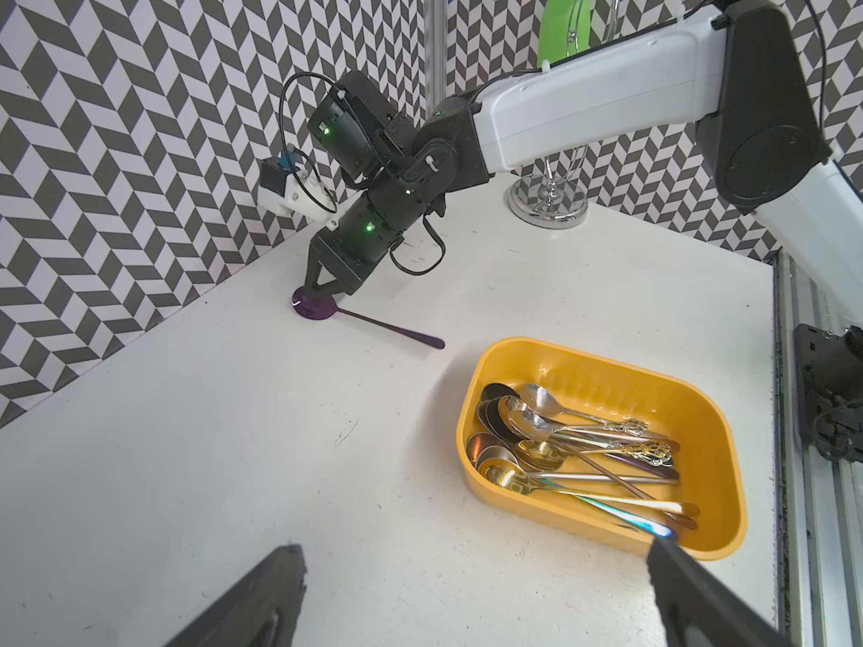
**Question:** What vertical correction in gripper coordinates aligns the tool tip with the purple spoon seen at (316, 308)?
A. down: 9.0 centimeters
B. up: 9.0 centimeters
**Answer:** A

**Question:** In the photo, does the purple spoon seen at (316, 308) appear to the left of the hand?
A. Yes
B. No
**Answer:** A

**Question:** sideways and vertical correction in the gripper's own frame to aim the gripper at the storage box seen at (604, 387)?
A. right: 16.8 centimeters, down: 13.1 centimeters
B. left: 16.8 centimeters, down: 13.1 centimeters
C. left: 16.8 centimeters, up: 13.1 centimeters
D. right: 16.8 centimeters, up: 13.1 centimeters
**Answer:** A

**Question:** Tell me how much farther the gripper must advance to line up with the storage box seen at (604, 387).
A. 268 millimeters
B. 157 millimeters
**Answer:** A

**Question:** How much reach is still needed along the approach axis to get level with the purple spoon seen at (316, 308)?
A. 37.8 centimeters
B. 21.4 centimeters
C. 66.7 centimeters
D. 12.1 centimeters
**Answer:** A

